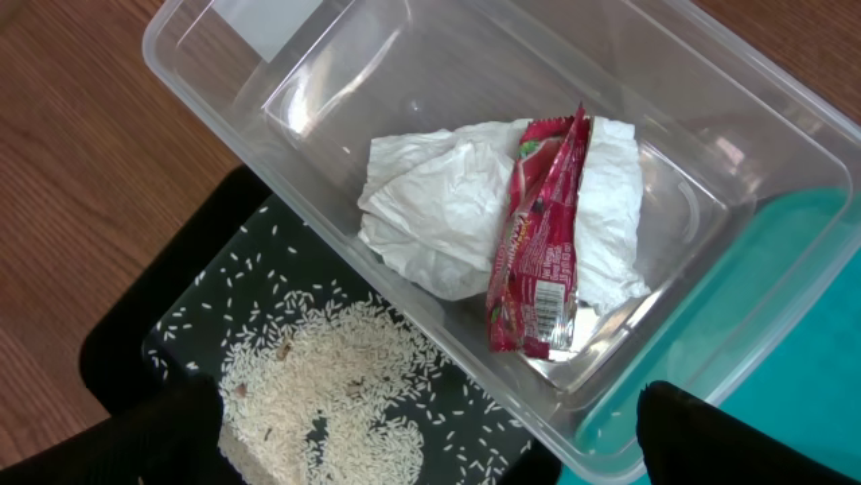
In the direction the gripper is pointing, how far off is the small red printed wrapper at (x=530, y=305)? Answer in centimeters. approx. 12.8 cm
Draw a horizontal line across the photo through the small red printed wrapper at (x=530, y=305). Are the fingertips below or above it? below
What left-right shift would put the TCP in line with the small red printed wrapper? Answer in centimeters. right: 5.4 cm
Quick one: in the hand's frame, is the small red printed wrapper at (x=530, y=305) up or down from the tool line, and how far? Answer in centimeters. down: 6.2 cm
